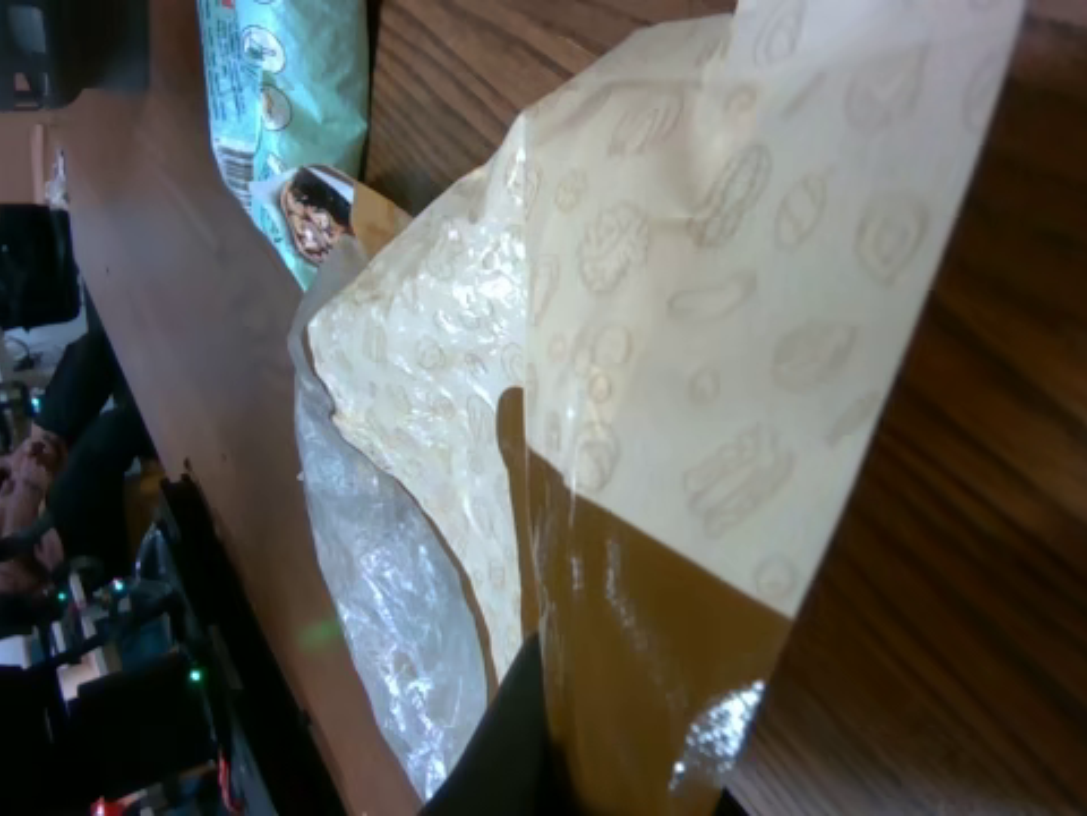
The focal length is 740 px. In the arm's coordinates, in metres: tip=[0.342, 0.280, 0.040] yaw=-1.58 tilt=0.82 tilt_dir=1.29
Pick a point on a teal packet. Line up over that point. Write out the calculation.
Teal packet: at (286, 46)
Spot straight below the gripper: (805, 563)
Error right in the image ≈ -0.153 m
Error up in the image ≈ 0.104 m
Image right, in the arm's axes = (cos(yaw), sin(yaw)) = (cos(-1.58), sin(-1.58)) = (-0.009, -1.000)
Image up, in the arm's axes = (-sin(yaw), cos(yaw)) = (1.000, -0.009)
Move = error right × image right + error up × image up = -0.153 × (-0.009, -1.000) + 0.104 × (1.000, -0.009) = (0.105, 0.152) m
Goal = tip + move = (0.342, 0.280) + (0.105, 0.152) = (0.447, 0.432) m
Length of the move = √(0.105² + 0.152²) = 0.185 m
Lined up already (within 0.02 m)? 0.185 ≥ 0.02, so no
